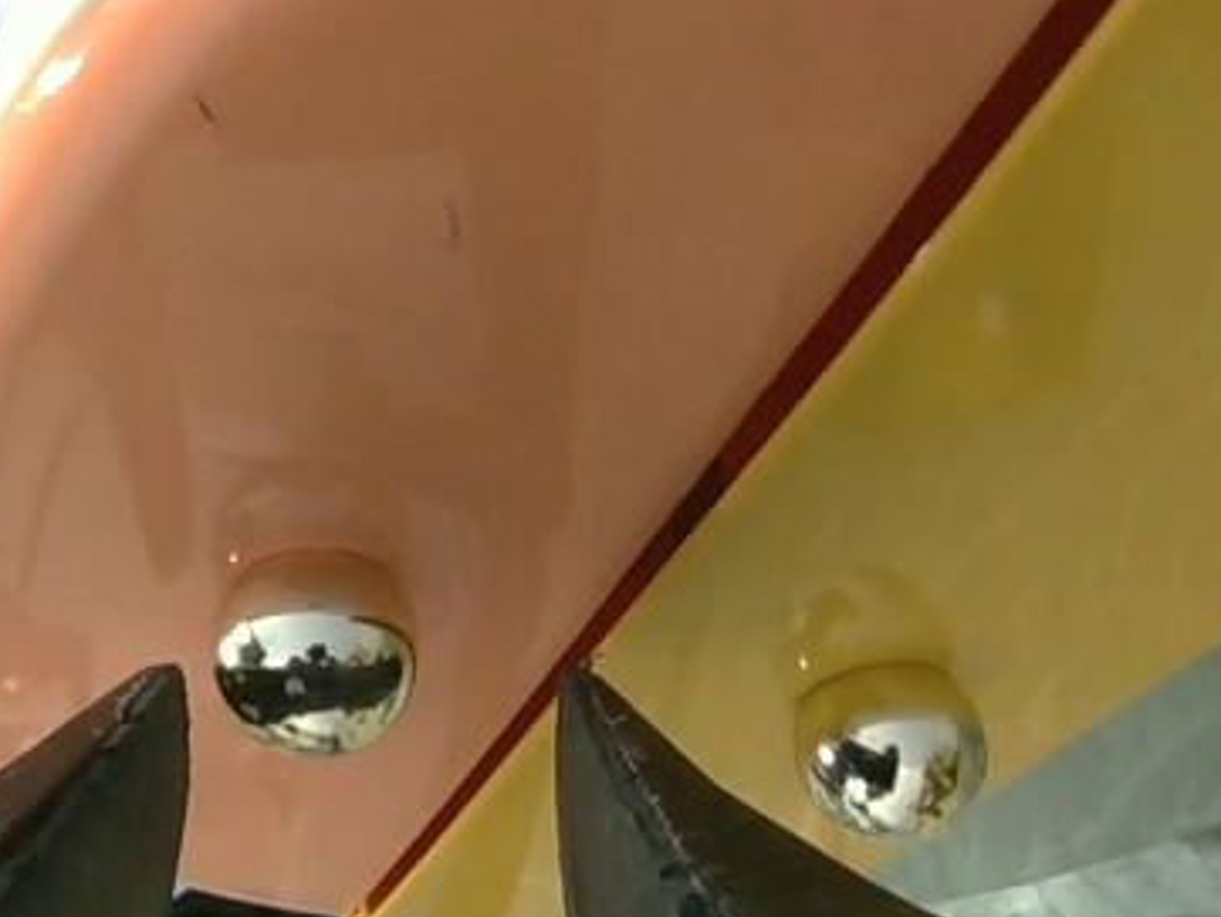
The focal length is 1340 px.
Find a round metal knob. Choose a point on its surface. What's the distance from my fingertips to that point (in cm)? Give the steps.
Where the fingertips would meet: at (368, 693), depth ≈ 14.9 cm
Round metal knob: at (887, 739), depth ≈ 15.9 cm
Ahead = object depth - fingertip depth = 15.9 - 14.9 = 1.0 cm
Right of the fingertips ≈ 6.2 cm
Down from the fingertips ≈ 0.7 cm
Distance = √(ahead² + right² + down²) = √(1.0² + 6.2² + 0.7²) = 6.3 cm
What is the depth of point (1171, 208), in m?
0.11
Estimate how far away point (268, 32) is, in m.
0.09
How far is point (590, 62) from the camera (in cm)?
9.7
